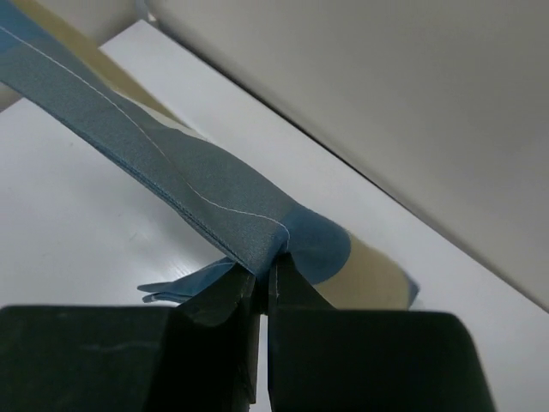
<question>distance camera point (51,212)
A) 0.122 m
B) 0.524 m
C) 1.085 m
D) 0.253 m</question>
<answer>B</answer>
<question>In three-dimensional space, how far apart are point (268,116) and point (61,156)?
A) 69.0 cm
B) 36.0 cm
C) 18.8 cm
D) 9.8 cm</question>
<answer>B</answer>
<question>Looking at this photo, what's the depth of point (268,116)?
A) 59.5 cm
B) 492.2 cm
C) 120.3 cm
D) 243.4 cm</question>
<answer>A</answer>
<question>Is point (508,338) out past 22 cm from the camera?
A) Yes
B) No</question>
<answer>A</answer>
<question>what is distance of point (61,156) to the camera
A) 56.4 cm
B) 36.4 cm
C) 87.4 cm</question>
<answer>A</answer>
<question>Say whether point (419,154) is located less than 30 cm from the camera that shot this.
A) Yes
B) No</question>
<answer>B</answer>
